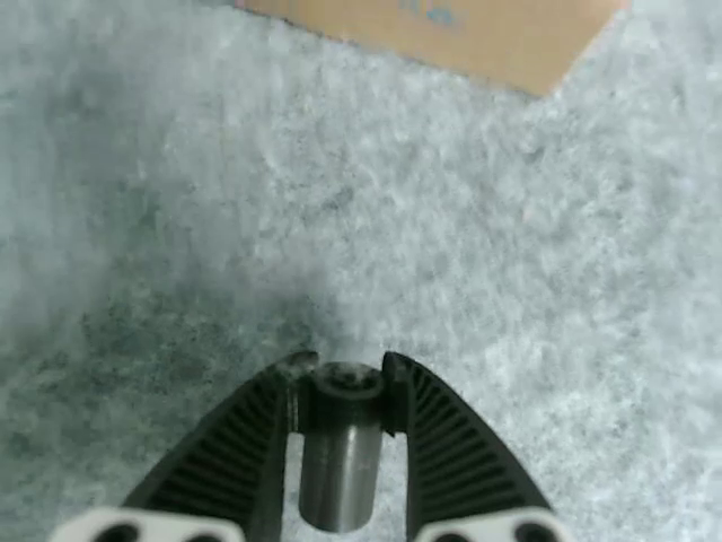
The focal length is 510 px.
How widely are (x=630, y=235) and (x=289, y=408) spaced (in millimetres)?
111

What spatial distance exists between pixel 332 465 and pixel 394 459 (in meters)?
0.04

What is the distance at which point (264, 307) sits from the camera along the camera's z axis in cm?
15.0

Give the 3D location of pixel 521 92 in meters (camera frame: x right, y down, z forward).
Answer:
(0.046, -0.056, 0.158)

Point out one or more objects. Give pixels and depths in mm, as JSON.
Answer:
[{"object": "sleeve", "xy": [337, 451], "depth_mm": 110}]

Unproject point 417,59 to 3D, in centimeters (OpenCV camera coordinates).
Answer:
(1.4, -6.6, 15.9)

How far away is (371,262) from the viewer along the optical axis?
151 millimetres

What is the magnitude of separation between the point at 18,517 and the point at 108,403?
40 mm

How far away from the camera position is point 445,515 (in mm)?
80

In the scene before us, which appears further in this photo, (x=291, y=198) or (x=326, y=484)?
(x=291, y=198)

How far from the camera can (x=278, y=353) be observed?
148mm

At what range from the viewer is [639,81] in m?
0.16

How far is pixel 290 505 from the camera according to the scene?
0.14m

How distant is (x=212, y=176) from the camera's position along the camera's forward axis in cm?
15.5

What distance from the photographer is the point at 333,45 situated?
161 millimetres

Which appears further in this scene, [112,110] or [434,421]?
[112,110]

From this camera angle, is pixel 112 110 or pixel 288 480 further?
pixel 112 110

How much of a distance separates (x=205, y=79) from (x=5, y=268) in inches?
3.26
